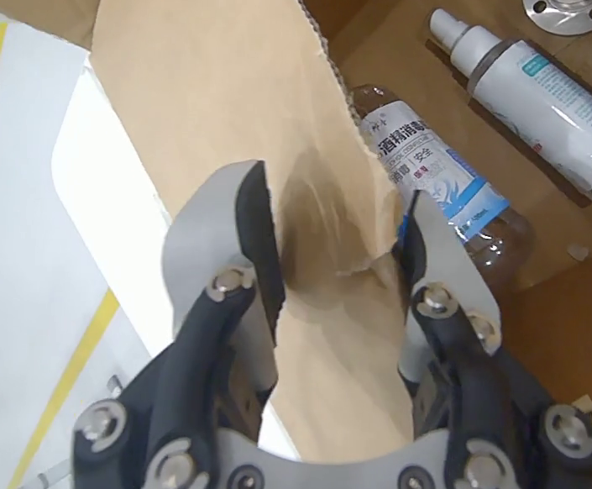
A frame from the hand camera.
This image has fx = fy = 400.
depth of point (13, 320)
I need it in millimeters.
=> About 2627 millimeters
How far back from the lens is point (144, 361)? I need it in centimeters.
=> About 176.4 centimeters
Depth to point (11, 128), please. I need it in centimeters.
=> About 207.7 centimeters
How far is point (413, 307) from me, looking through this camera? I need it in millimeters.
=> About 90 millimeters
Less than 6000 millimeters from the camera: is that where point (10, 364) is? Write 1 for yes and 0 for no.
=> 1
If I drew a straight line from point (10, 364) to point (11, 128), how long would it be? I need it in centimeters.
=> About 163.4 centimeters
